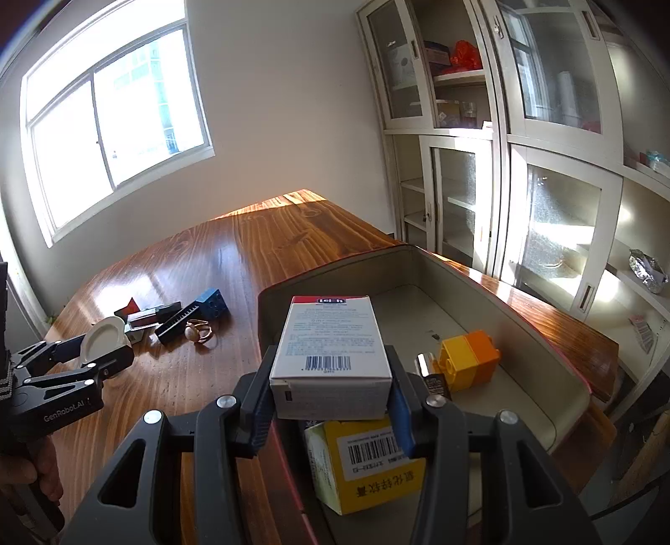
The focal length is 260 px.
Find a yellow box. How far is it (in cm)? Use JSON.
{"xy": [369, 461], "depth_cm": 9.5}
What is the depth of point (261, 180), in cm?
127.4
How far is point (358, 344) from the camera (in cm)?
10.6
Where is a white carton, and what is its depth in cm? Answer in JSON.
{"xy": [331, 336], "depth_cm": 11.2}
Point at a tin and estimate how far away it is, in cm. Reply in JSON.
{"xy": [513, 328], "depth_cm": 16.2}
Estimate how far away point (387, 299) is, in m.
0.287
